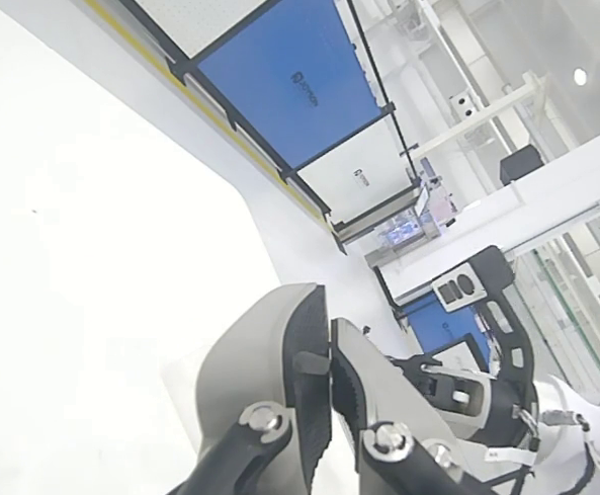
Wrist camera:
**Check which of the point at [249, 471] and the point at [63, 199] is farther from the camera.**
point at [63, 199]

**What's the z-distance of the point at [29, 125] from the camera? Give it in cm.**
35.3

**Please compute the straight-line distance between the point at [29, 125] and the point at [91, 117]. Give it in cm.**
8.7

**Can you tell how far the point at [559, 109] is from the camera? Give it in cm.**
420.7

